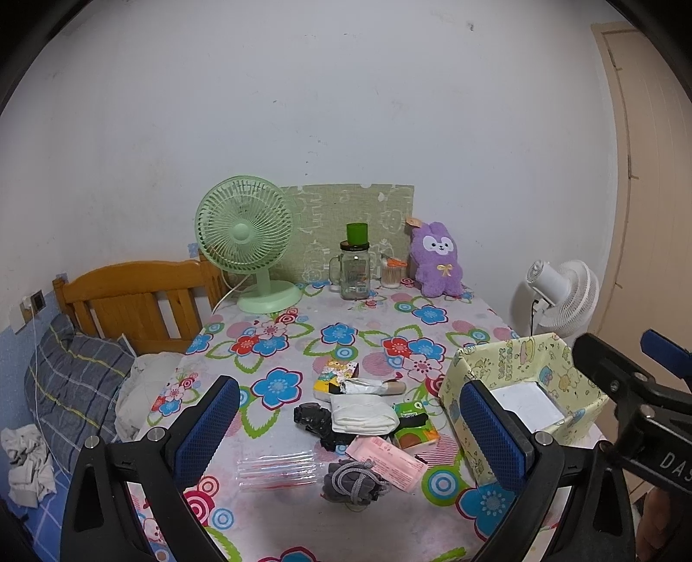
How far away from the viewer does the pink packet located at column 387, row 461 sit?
0.257 m.
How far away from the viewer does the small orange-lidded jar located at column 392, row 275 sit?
0.717 m.
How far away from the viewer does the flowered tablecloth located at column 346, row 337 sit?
0.521 m.
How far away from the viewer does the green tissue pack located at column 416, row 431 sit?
0.285 m.
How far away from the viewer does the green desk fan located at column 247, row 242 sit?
0.498 m.
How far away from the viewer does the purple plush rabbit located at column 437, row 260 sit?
0.665 m.
